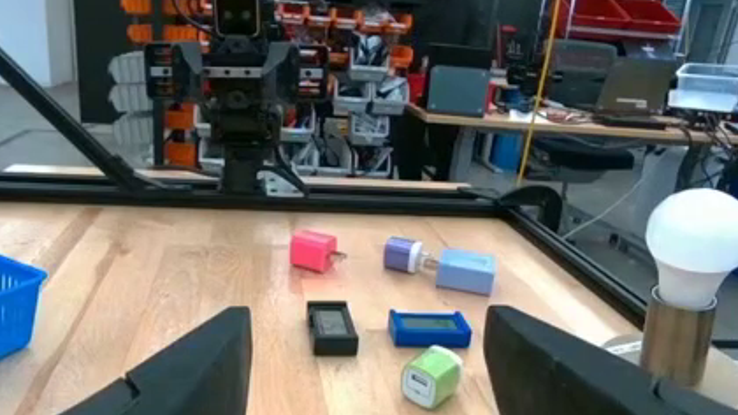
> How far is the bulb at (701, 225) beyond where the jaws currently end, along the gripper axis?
About 0.226 meters
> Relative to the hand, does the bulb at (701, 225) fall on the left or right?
Right
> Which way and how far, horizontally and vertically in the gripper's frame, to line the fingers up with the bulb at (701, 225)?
Right by 0.226 meters / down by 0.063 meters
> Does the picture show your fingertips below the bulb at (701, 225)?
Yes
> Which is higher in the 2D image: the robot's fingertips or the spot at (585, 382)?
The robot's fingertips
